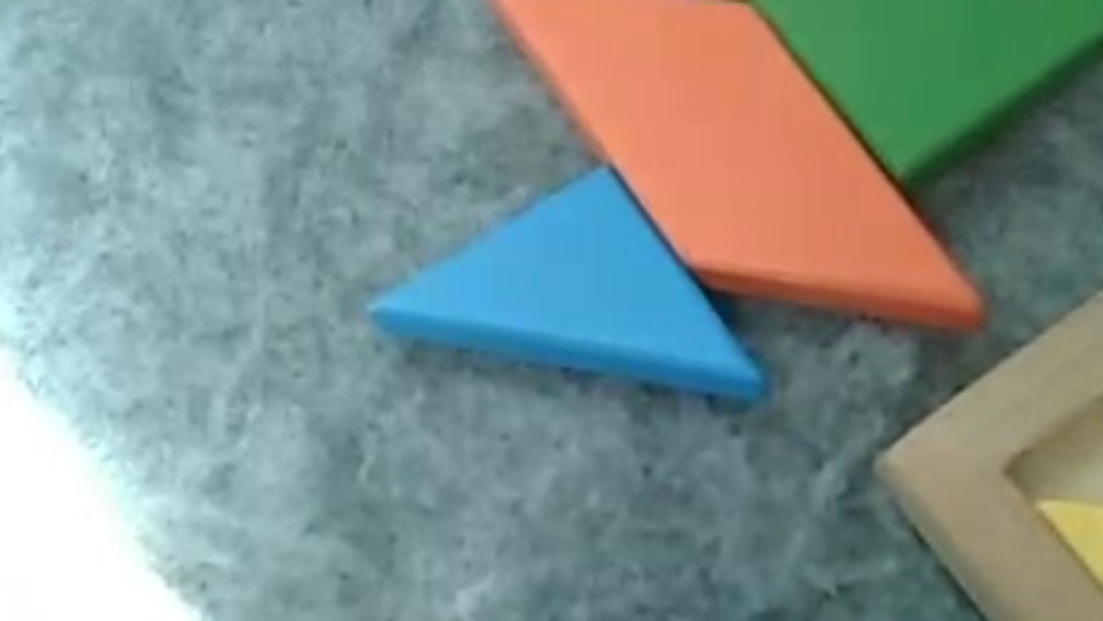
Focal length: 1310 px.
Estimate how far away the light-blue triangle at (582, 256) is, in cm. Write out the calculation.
Real size ≈ 2.2 cm
Endpoints: (563, 369), (598, 170)
Apparent size = sqrt((598 - 563)^2 + (369 - 170)^2) = 202 px
Depth = focal length * real size / apparent size = 1310 * 2.2 / 202 = 14.3 cm
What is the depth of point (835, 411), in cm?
14.3
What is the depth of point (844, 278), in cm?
13.8
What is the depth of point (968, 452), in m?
0.14
